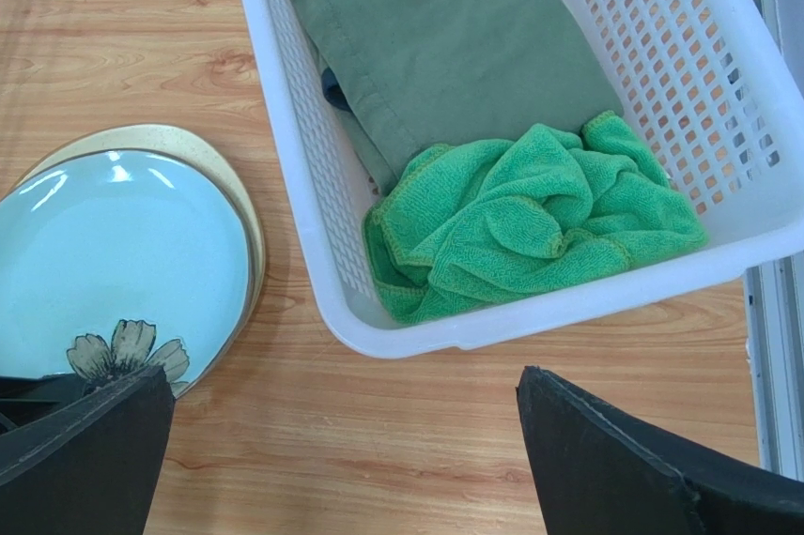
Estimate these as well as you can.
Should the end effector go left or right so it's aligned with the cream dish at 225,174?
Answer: Left, judging by the image.
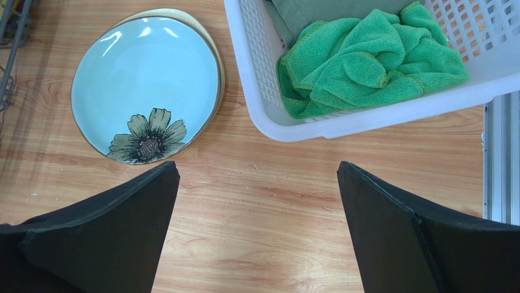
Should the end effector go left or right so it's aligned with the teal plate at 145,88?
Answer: Left, judging by the image.
